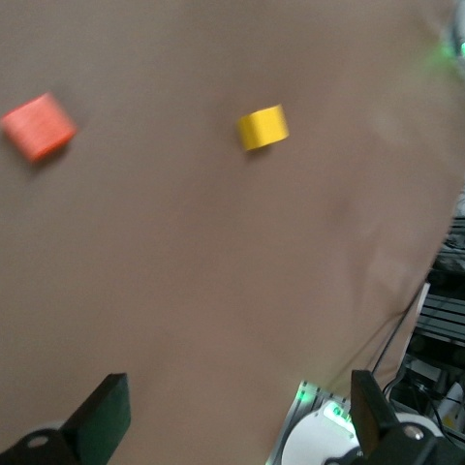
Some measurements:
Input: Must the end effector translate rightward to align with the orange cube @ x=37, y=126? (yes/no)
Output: No.
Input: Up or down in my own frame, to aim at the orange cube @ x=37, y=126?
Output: Up.
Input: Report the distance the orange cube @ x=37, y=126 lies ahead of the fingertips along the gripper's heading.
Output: 0.250 m.
